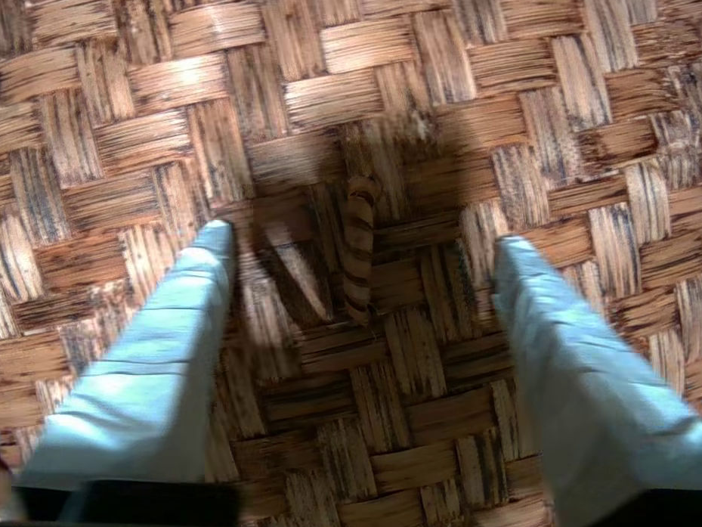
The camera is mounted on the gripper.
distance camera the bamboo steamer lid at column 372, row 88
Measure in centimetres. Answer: 13 centimetres
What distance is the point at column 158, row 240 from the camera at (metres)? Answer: 0.13 metres
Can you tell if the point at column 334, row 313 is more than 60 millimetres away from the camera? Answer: yes
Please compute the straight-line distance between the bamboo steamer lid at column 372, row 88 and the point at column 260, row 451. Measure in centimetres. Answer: 10 centimetres
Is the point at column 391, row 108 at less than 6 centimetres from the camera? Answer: no
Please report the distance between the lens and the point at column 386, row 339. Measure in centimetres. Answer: 14 centimetres
